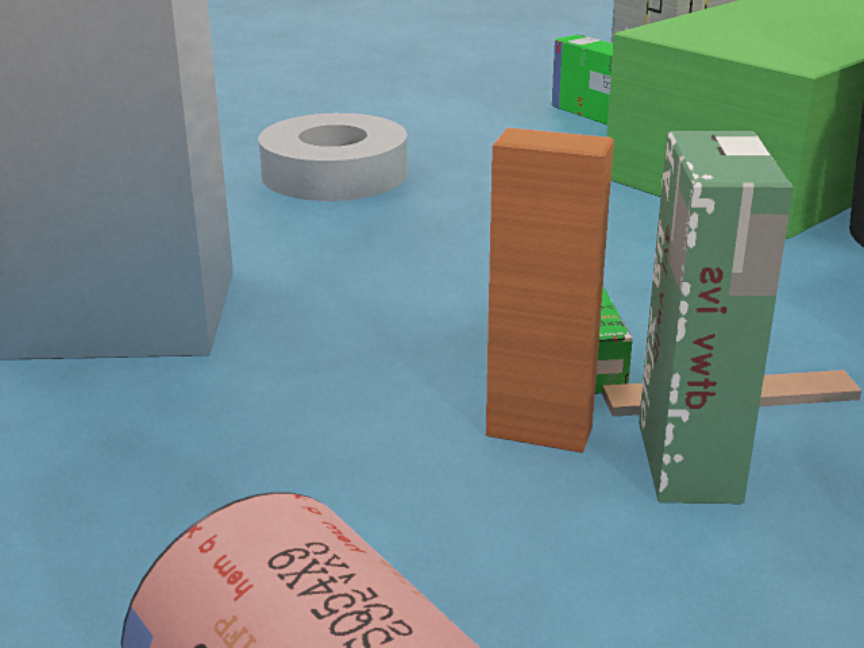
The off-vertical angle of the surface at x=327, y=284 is 90 degrees.
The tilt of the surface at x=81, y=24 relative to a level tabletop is 90 degrees.
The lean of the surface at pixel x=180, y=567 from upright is 56 degrees.
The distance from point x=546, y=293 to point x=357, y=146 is 23 cm.
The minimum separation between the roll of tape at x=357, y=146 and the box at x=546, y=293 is 19 cm.
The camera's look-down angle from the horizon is 28 degrees.
